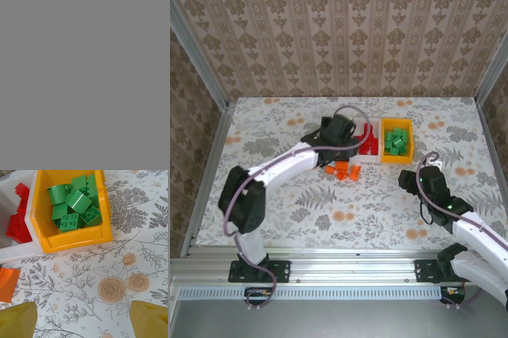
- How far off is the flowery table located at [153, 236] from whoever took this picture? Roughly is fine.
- approx. 230 mm
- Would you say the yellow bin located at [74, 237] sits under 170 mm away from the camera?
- no
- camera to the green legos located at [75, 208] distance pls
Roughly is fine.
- approx. 257 mm
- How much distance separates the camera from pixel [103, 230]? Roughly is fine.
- approx. 214 mm
